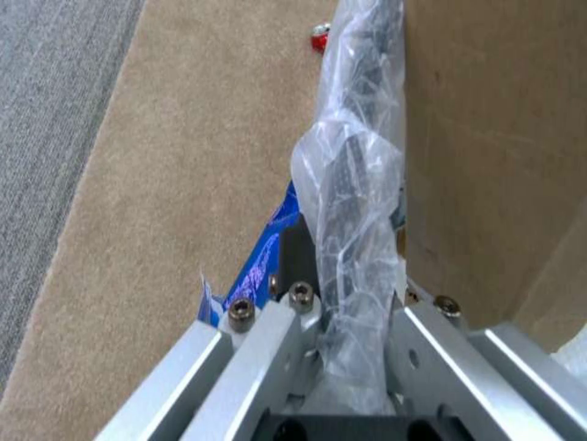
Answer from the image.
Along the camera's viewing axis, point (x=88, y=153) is 48.5 centimeters out.
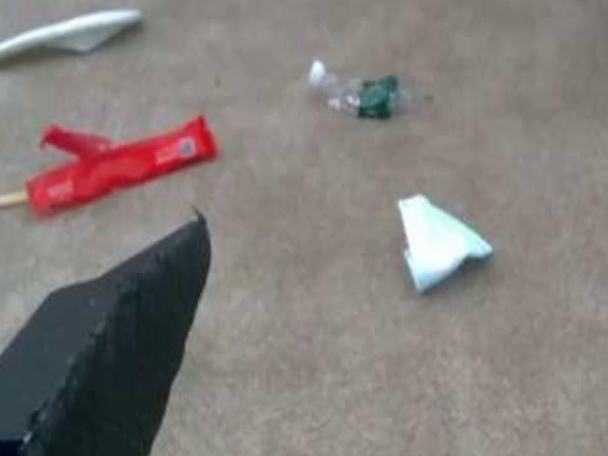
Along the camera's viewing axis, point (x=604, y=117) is 88.5 centimeters out.
